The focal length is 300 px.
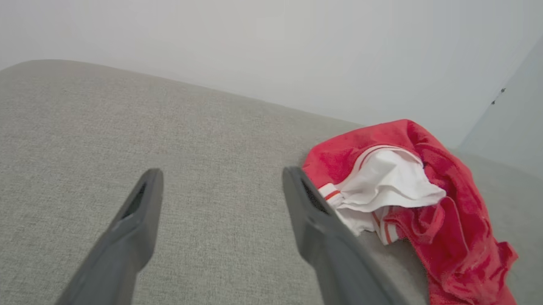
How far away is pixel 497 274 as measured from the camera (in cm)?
28.7

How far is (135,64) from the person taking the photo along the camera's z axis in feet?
2.01

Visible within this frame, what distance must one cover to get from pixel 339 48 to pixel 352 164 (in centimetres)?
42.1

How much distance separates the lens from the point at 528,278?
351 mm

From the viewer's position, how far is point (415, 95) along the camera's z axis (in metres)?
0.78

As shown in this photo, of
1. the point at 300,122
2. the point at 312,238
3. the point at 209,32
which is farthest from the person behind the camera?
the point at 209,32

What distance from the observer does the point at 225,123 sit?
40.0 centimetres

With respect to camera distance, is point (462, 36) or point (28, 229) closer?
point (28, 229)

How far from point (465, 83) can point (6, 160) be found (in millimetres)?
918

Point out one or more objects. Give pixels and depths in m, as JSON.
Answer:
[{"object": "garment", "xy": [421, 200], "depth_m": 0.278}]

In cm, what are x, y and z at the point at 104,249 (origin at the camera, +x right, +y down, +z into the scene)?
(-4.1, 2.4, 7.0)

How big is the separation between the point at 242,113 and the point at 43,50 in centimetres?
48.9

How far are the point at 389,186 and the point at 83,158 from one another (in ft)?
0.92

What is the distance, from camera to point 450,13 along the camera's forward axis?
67.8cm

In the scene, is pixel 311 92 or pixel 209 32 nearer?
pixel 209 32

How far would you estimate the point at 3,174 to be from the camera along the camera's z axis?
0.23 metres

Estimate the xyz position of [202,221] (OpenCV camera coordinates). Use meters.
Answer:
(-0.059, 0.060, 0.257)

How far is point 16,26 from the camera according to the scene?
526mm
